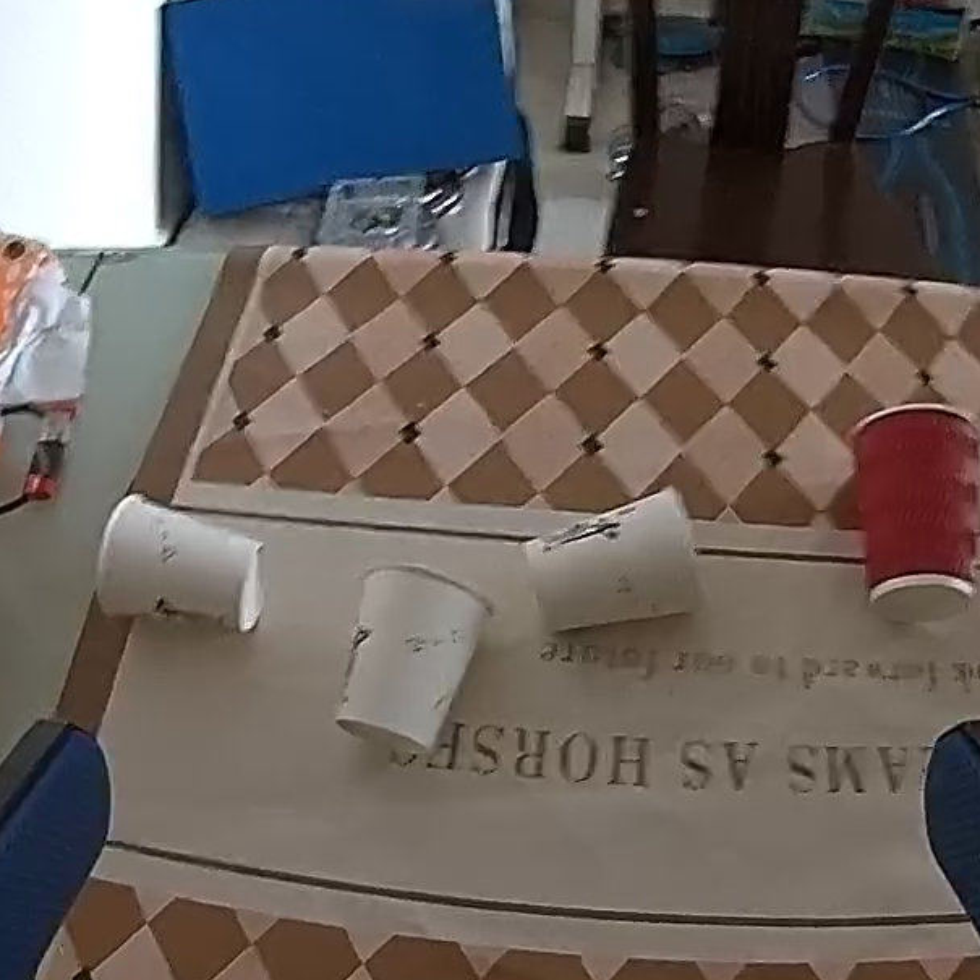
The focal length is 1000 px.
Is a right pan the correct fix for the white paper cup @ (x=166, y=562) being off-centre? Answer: No.
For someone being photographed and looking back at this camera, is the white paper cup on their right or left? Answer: Right.
